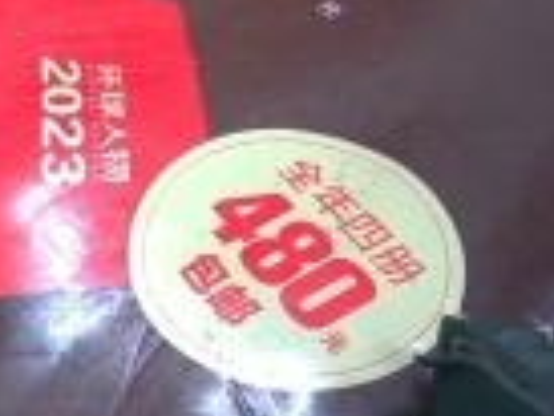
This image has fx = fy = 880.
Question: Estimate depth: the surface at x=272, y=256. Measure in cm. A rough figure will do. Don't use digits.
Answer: twelve centimetres

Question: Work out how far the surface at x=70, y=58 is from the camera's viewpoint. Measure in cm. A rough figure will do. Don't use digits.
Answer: fourteen centimetres

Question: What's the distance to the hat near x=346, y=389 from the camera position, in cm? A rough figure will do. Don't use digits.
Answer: hat not visible

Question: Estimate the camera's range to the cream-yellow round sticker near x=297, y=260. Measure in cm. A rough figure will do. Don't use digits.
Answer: twelve centimetres

